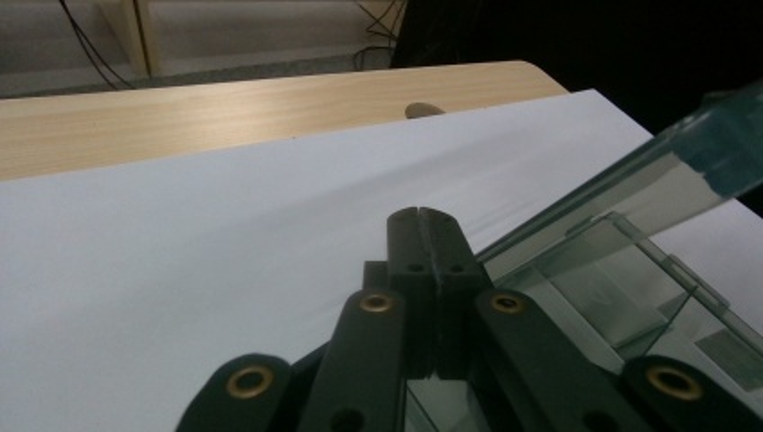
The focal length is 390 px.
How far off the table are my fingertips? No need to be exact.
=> The tips are 4 inches up.
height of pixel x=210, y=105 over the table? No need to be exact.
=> Its height is 0 inches.
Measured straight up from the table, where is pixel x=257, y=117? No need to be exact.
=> It's 0 inches up.
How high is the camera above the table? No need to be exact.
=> It's 7 inches up.
